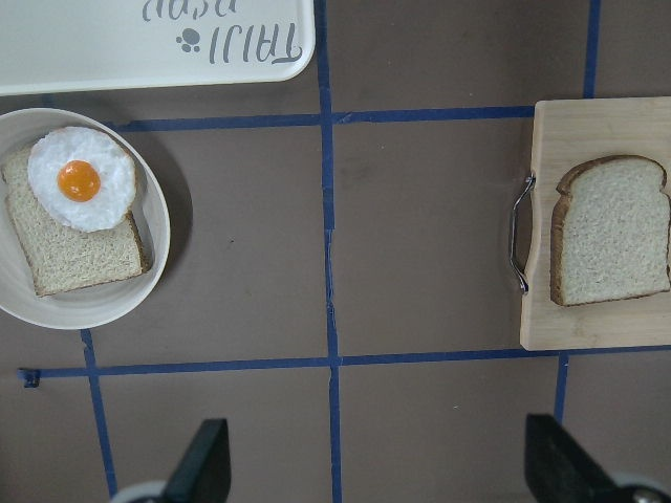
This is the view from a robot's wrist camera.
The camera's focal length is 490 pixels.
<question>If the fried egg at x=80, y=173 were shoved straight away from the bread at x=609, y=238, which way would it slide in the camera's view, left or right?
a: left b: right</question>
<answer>a</answer>
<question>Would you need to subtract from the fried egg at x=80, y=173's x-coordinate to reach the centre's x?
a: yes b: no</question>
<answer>b</answer>
